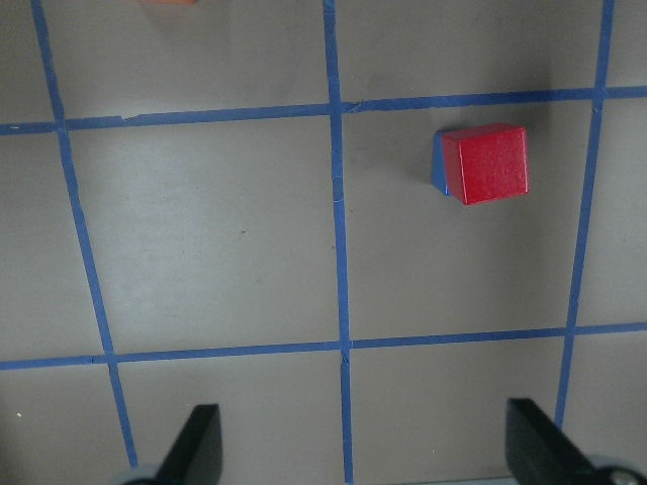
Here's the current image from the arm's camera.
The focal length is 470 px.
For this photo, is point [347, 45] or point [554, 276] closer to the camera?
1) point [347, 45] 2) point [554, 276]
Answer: 1
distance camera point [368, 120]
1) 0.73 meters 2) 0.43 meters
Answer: 2
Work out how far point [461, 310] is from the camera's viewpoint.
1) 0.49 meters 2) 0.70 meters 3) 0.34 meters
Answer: 1
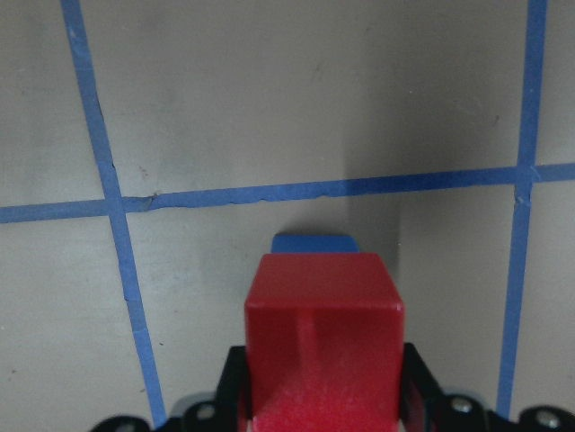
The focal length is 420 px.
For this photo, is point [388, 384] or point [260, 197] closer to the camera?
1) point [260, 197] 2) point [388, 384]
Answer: 2
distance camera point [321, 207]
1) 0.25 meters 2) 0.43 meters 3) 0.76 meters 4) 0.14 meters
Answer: 1
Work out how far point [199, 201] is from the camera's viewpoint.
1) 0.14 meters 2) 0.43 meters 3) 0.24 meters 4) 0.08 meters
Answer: 3
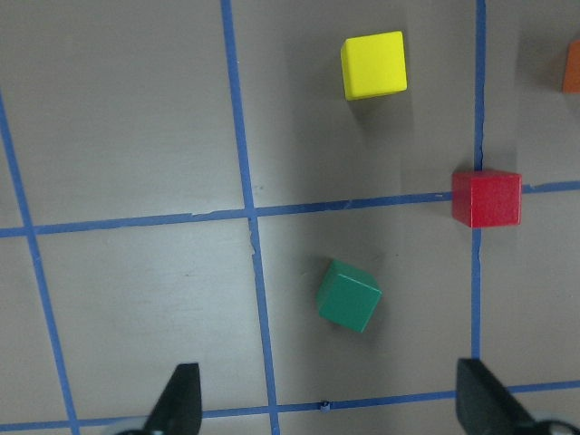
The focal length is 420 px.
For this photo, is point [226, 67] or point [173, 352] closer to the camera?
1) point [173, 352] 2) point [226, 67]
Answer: 2
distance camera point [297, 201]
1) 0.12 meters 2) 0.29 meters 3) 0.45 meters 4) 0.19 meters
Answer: 3
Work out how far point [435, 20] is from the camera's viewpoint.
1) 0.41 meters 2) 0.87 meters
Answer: 1
